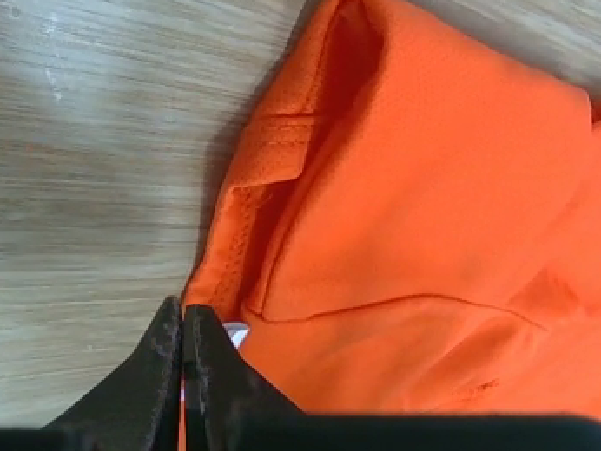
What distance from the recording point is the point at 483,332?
293mm

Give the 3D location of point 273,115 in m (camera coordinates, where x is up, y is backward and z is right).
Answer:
(0.025, -0.154, -0.006)

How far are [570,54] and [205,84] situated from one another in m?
0.135

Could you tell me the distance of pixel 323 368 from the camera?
0.233 m

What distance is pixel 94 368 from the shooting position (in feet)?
0.578

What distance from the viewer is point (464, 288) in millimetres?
256

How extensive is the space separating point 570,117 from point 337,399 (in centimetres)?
12.1

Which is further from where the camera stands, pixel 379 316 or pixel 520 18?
pixel 379 316

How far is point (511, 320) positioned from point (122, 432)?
0.821ft

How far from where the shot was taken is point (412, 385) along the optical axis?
10.98 inches

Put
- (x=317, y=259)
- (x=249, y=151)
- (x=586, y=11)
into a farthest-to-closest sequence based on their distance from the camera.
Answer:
(x=586, y=11), (x=317, y=259), (x=249, y=151)

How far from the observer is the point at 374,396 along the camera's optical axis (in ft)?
0.860

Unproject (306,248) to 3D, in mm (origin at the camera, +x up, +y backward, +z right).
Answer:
(-6, -184, 1)

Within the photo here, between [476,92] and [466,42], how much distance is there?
0.055ft

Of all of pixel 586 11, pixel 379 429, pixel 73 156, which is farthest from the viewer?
pixel 586 11

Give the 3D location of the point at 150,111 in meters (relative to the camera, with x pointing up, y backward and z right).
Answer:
(0.023, -0.138, -0.031)

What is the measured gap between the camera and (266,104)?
0.154m

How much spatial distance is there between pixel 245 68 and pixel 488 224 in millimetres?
121

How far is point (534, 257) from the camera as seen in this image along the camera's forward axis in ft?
0.931

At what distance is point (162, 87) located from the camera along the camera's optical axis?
0.136 meters

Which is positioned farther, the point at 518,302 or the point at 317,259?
the point at 518,302

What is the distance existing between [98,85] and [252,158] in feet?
0.138
